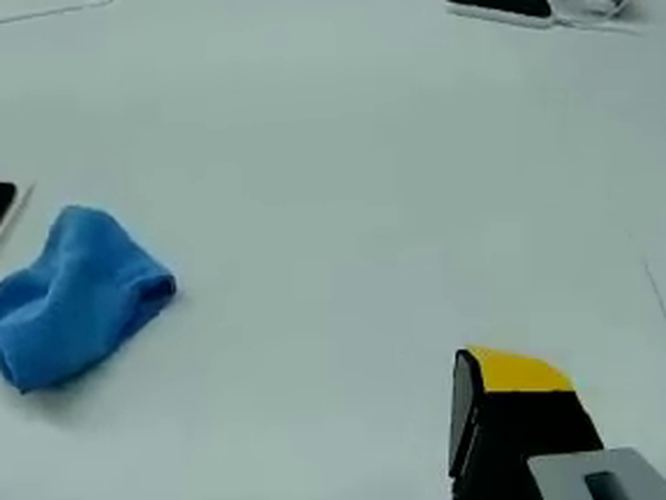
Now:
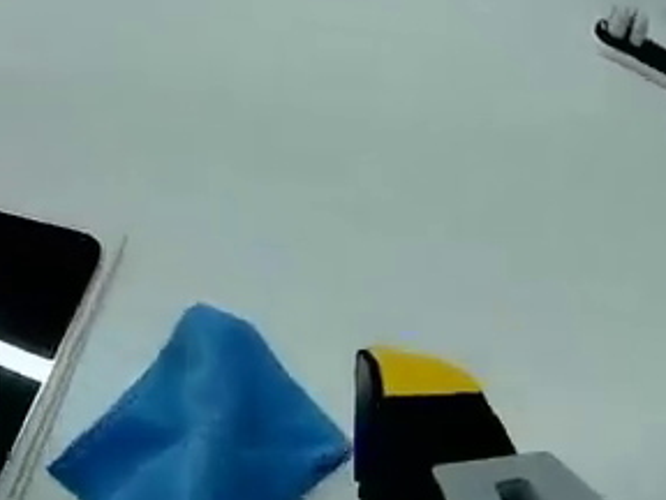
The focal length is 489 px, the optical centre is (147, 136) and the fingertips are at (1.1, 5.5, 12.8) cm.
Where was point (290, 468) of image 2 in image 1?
[126, 292]
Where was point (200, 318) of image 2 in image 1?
[70, 213]
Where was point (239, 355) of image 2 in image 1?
[93, 226]
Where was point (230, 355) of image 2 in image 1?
[87, 227]
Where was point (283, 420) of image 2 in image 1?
[126, 266]
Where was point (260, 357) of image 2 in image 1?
[109, 227]
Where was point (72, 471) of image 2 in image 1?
out of view
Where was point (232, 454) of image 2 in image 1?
[88, 290]
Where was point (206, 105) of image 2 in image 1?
[103, 99]
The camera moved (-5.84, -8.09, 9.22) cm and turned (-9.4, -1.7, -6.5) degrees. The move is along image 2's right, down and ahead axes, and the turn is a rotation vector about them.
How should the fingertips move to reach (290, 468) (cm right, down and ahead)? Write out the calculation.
Same point in image 1: (126, 292)
Lens distortion: too large to triangulate
Depth ~ 13.8 cm
Right of the camera ~ 5.0 cm
Down from the camera ~ 11.7 cm
From the fingertips = (right, down, depth) - fingertips = (5.0, 11.7, 13.8) - (1.1, 5.5, 12.8) = (3.9, 6.2, 1.0) cm
If I closed now, would that point be between the fingertips? no
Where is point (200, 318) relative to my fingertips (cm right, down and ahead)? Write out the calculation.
Same point in image 1: (70, 213)
Lens distortion: small
With the camera's turn undone = (70, 213) rotated by (9.4, 1.7, 6.5) degrees = (82, 124)
Shift in y = 124 - 318 = -194 px
Pixels from centre = 124 - 136 = -12 px
Depth = (focal length * move down - pixels from centre * move ahead) / shift = (489 * (-8.09) - (-12) * 9.22) / (-194) = (-3956.01 - (-110.64)) / (-194) = -3845.37 / (-194) = 19.8 cm
Right of the camera ~ 2.2 cm
Down from the camera ~ 7.8 cm
From the fingertips = (right, down, depth) - fingertips = (2.2, 7.8, 19.8) - (1.1, 5.5, 12.8) = (1.1, 2.3, 7.0) cm
If I closed now, would that point be between the fingertips? no
